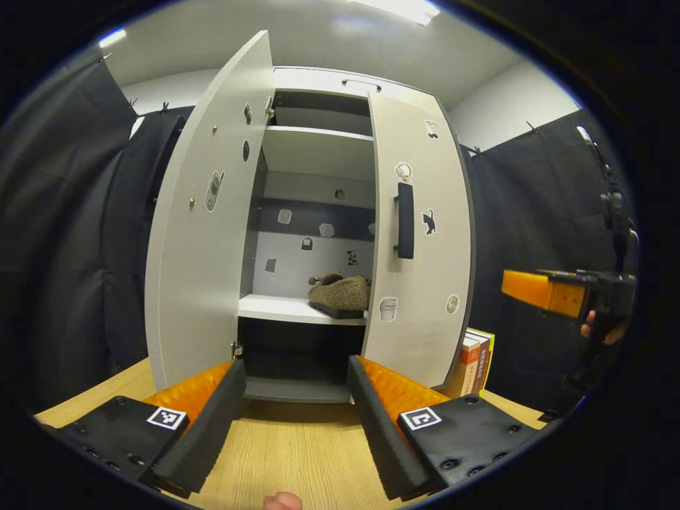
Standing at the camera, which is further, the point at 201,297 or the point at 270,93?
the point at 270,93

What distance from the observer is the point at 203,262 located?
0.689ft

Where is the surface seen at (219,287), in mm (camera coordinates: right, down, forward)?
(-161, 50, 273)

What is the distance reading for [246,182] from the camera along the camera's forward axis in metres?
0.35

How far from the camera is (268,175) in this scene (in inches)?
24.94

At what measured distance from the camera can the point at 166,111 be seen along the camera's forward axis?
70.6 centimetres

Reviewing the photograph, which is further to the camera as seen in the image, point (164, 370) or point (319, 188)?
point (319, 188)

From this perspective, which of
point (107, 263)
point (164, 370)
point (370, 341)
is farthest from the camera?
point (107, 263)

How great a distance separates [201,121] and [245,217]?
258mm

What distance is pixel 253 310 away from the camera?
394 millimetres

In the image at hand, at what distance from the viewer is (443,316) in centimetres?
43.7

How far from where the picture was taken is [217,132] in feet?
0.60

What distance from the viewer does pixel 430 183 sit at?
0.44 m

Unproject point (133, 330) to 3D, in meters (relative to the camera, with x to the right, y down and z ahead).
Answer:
(-0.911, 0.399, 0.651)

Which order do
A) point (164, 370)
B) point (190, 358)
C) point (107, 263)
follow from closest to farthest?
1. point (164, 370)
2. point (190, 358)
3. point (107, 263)

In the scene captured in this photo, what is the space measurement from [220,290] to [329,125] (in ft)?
1.98

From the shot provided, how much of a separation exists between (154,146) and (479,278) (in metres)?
1.81

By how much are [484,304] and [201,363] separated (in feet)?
4.41

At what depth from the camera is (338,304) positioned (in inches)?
15.04

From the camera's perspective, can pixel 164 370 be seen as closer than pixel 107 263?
Yes

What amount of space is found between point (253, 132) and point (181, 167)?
0.28 meters

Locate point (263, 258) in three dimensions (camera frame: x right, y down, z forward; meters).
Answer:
(-0.225, 0.013, 0.638)

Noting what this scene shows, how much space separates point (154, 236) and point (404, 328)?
1.406ft
